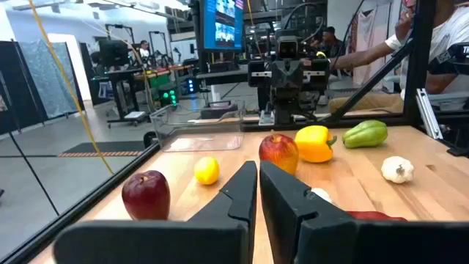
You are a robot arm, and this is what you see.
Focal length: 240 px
1. On a round trip from its current spot to the apple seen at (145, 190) and back, does the gripper's outbound leg head left in the camera view?
Yes.
2. If someone said the camera shows the apple on the gripper's left, would you agree or disagree?
Agree.
